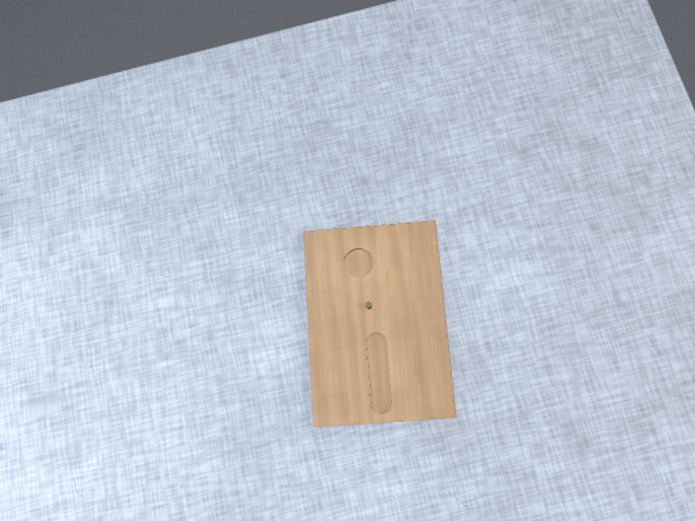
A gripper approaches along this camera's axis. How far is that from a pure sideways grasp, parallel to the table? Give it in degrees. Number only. 76
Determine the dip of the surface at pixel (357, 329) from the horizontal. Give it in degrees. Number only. 0
